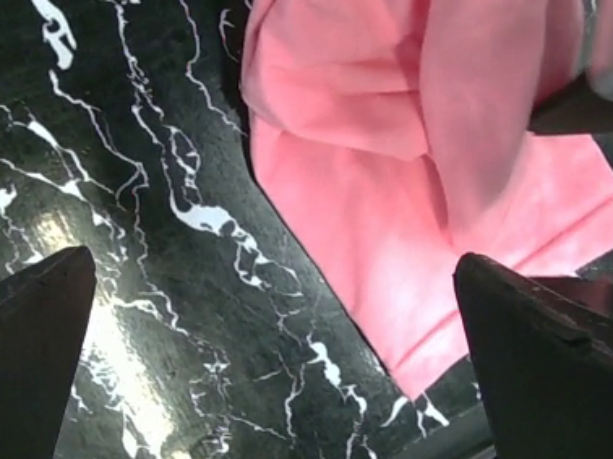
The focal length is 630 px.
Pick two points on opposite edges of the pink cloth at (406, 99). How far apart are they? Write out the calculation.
True size ≈ 15.3 cm
Opposite edges: (251, 132), (573, 65)
Size in pixels = √((573 − 251)² + (132 − 65)²) = 329 px
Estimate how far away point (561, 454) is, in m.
0.10
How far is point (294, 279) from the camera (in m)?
0.35
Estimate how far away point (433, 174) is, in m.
0.35
